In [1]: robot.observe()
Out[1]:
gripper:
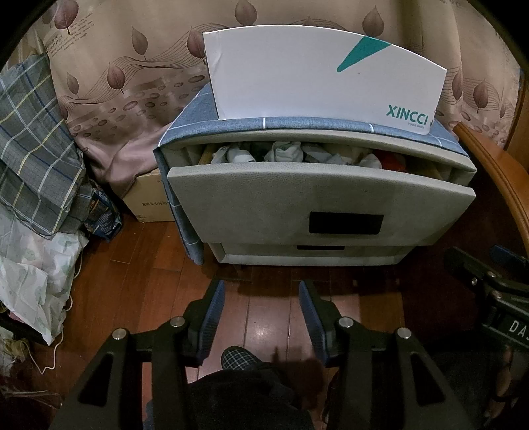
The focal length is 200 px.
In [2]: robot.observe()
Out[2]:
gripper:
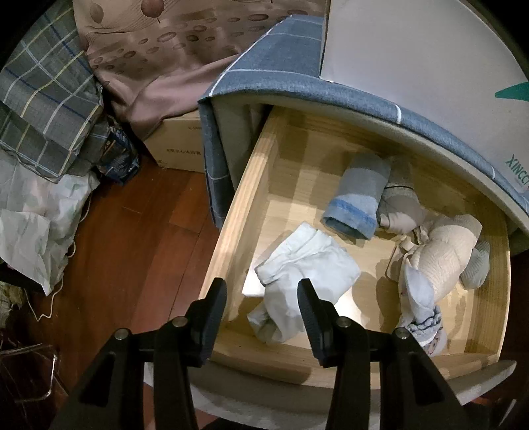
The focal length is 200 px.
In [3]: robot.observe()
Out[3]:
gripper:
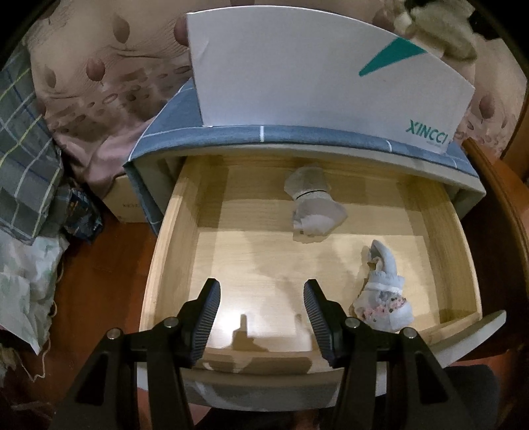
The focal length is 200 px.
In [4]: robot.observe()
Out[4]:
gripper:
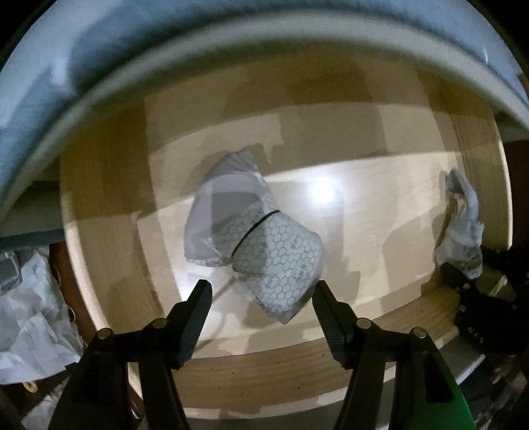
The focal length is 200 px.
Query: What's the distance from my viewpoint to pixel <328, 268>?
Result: 152 mm.
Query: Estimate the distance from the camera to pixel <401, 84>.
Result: 131 mm.
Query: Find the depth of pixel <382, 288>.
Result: 155 mm.
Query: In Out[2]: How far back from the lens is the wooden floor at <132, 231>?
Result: 595 mm.
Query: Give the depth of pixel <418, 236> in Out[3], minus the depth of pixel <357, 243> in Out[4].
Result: 136 mm.
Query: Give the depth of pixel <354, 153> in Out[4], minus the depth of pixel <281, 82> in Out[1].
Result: -48 mm.
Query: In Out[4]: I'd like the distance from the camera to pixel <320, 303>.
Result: 100 mm.
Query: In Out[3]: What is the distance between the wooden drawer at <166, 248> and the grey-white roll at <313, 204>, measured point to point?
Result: 190 mm.
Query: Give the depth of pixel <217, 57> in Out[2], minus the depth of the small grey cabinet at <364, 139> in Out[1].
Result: 182 mm.
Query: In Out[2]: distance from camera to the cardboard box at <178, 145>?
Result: 532 mm.
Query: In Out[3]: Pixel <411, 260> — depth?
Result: 264 mm.
